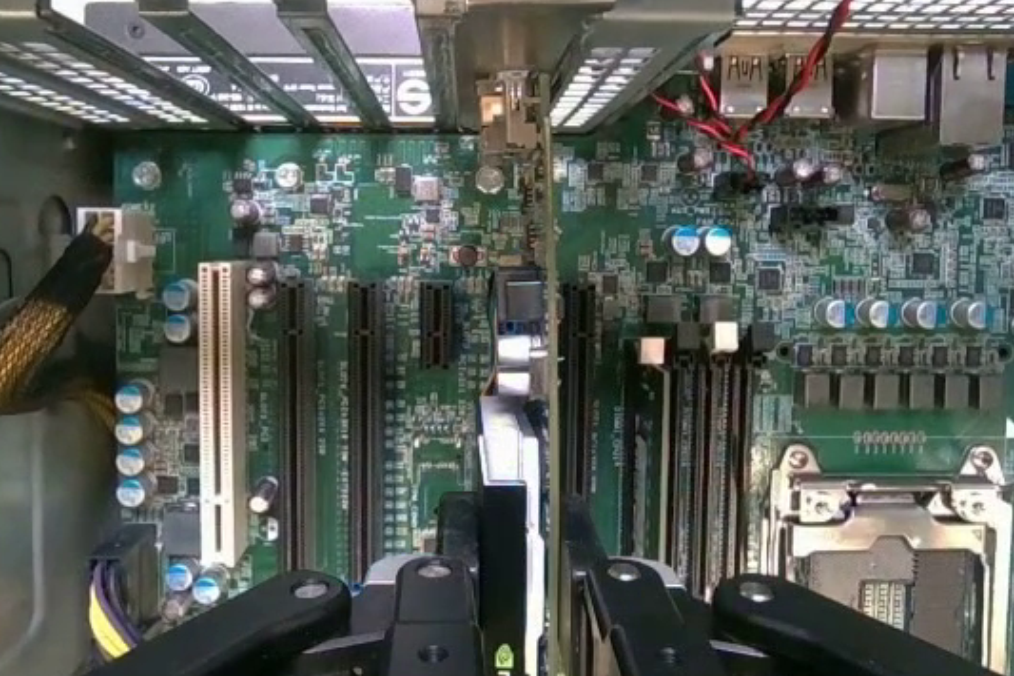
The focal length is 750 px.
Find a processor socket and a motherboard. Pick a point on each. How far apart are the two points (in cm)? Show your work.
Processor socket: at (912, 553), depth ≈ 22.2 cm
Motherboard: at (798, 377), depth ≈ 22.1 cm
Offset across the image ≈ 6.3 cm
Depth offset = 22.2 - 22.1 = 0.1 cm
Distance = √(offset across the image² + depth offset²) = √(6.3² + 0.1²) = 6.3 cm
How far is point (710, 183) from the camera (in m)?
0.217
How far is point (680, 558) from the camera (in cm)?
22.3
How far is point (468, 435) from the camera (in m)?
0.221
